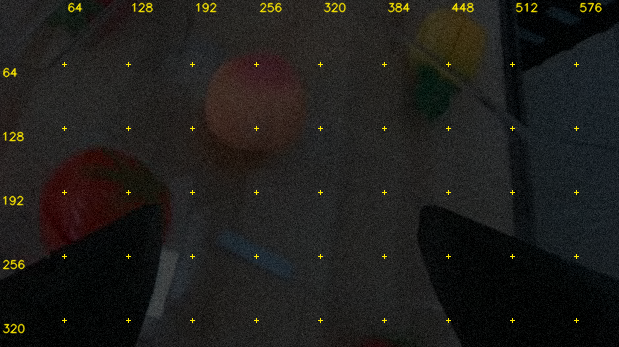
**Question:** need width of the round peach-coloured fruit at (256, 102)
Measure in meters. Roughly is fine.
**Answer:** 0.05

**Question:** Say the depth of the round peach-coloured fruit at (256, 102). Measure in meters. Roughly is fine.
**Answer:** 0.21

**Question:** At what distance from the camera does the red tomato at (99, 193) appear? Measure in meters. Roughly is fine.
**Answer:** 0.17

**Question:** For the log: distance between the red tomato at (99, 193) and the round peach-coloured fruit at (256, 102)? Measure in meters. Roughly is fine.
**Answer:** 0.08

